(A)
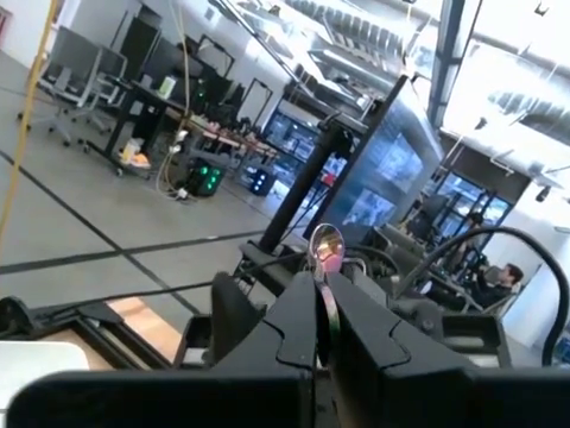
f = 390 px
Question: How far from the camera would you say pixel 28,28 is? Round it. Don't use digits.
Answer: seventeen feet

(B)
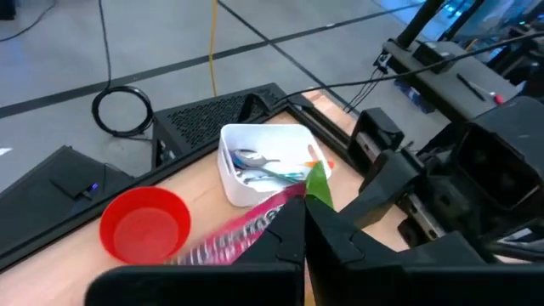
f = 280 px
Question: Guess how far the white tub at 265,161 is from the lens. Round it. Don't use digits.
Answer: two feet

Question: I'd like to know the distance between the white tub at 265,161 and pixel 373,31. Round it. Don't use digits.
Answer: fifteen feet

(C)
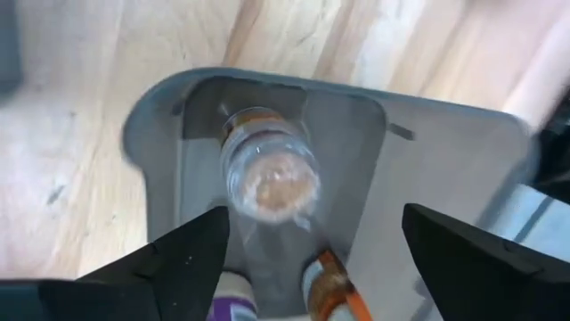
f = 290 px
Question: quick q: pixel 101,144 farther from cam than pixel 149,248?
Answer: yep

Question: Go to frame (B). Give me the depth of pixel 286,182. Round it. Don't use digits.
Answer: two feet

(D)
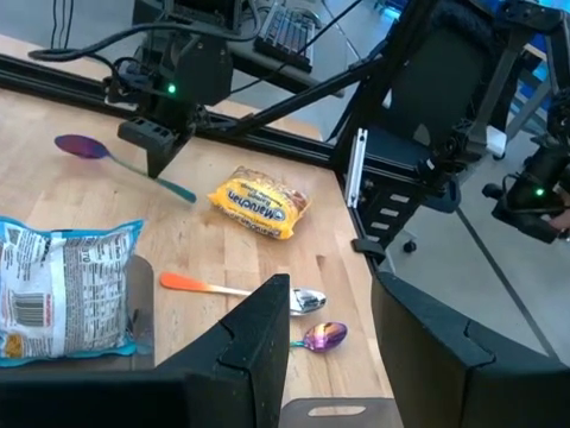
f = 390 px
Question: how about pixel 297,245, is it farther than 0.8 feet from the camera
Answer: yep

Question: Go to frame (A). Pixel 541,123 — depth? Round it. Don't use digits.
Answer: fourteen feet

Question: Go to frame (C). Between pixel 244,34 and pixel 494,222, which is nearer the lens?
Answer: pixel 244,34

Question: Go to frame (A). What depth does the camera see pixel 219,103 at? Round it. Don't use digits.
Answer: seventeen feet

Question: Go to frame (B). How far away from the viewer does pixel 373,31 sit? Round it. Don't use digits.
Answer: fourteen feet

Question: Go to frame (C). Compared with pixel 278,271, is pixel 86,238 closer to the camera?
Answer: yep

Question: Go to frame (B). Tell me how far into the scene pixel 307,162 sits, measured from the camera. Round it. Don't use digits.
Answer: two feet

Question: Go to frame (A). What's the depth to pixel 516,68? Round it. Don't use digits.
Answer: fourteen feet

